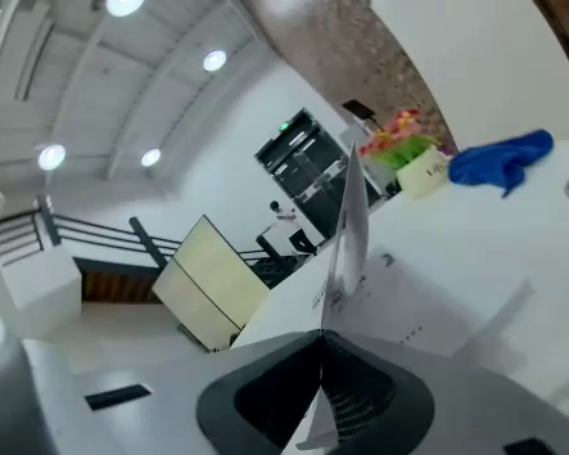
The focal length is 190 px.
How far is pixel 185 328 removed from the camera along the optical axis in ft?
13.61

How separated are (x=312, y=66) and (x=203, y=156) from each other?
4.22 meters

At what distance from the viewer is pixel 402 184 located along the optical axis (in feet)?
1.27

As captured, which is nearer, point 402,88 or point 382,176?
point 402,88

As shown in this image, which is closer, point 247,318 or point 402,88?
point 402,88

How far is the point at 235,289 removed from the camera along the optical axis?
2613 millimetres

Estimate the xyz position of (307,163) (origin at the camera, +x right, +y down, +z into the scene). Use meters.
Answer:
(0.612, -1.790, 5.285)

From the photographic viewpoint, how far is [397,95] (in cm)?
159.8

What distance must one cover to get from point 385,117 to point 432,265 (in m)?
2.92

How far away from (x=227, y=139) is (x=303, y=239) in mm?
3918

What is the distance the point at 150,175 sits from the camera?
6.42m

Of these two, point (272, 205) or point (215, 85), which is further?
point (215, 85)

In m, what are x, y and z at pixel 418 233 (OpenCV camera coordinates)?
(0.199, 0.007, 0.247)

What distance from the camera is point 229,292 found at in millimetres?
2650

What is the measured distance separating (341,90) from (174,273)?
4163mm

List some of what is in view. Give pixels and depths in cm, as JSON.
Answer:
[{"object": "book", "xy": [400, 301], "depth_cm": 16.4}]

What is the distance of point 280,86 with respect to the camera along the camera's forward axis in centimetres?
493.5

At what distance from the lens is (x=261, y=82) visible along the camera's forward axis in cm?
504.7
